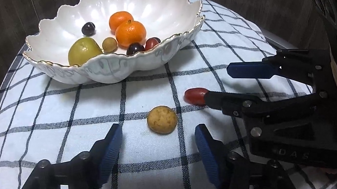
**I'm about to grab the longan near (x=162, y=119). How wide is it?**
~1.1 inches

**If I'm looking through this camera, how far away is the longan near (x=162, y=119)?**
~5.0 inches

